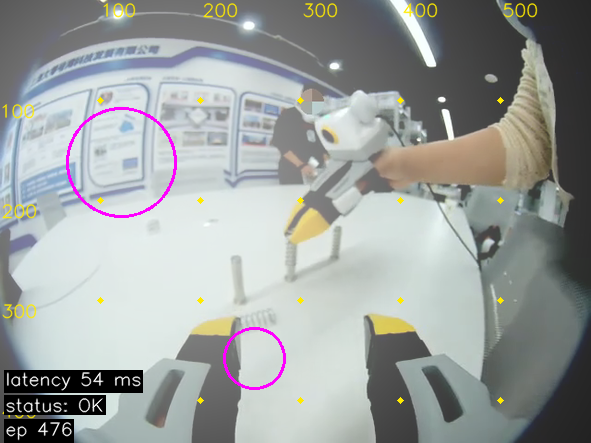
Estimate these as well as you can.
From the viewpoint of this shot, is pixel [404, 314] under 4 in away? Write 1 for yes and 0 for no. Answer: 0
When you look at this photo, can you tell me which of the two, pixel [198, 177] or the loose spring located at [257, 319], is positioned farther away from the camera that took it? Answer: pixel [198, 177]
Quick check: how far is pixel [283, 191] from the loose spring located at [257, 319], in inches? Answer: 37 in
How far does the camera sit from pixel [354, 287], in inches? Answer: 10 in
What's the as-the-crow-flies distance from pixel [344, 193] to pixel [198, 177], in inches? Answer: 39 in
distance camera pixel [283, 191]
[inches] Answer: 43 in
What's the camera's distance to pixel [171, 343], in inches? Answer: 5 in
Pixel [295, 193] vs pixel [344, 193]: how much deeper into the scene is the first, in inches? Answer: 32 in
